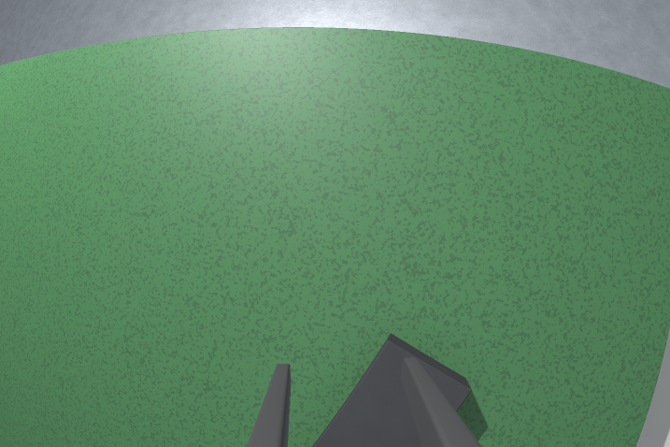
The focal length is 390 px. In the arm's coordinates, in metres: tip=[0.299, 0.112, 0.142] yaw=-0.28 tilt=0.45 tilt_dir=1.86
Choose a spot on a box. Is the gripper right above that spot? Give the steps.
Box: pixel (387, 402)
Where the gripper would land: (376, 327)
Gap right in the picture ≈ 0.010 m
Gap up in the picture ≈ -0.050 m
Picture right, in the arm's axes = (cos(yaw), sin(yaw)) = (cos(-0.28), sin(-0.28)) = (0.961, -0.276)
Picture up, in the arm's axes = (-sin(yaw), cos(yaw)) = (0.276, 0.961)
Move = gap right · picture right + gap up · picture up = 0.010 · (0.961, -0.276) + (-0.050) · (0.276, 0.961) = (-0.004, -0.051) m
Goal = tip + move = (0.299, 0.112) + (-0.004, -0.051) = (0.295, 0.061) m
Distance to move = √((-0.004)² + (-0.051)²) = 0.051 m
Lined up (within 0.02 m)? 0.051 ≥ 0.02, so no
